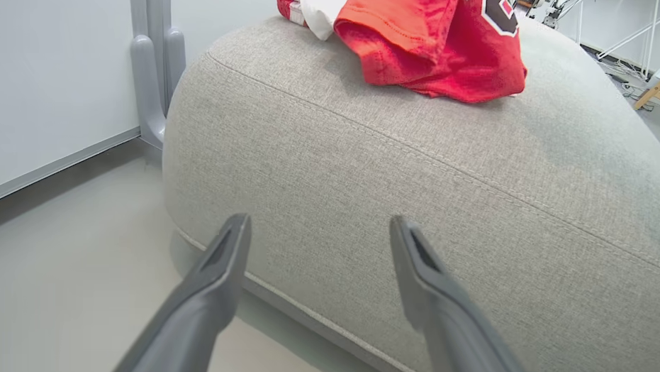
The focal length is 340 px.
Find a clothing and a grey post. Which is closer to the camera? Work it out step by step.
Clothing: pixel (423, 26), depth: about 27.3 cm
Grey post: pixel (153, 55), depth: about 57.4 cm
Comparison: 27.3 < 57.4
Closer: clothing
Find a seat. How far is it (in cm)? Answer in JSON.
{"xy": [459, 211], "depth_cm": 26.5}
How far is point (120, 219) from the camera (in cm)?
56.2
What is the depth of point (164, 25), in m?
0.58
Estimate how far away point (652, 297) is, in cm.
24.0
